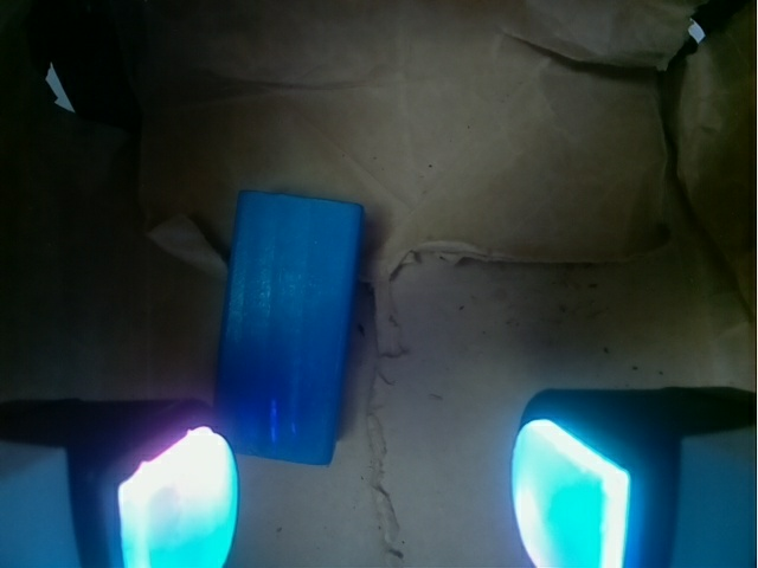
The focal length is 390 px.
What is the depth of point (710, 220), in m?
0.104
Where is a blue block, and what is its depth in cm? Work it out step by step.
Location: (296, 247)
Endpoints: (270, 457), (302, 198)
Size in pixels = √((302 - 270)² + (457 - 198)²) = 261 px
True size ≈ 6.4 cm
Distance = focal length · true size / size in pixels = 390 · 6.4 / 261 = 9.6 cm
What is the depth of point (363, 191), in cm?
11.3
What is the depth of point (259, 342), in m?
0.095
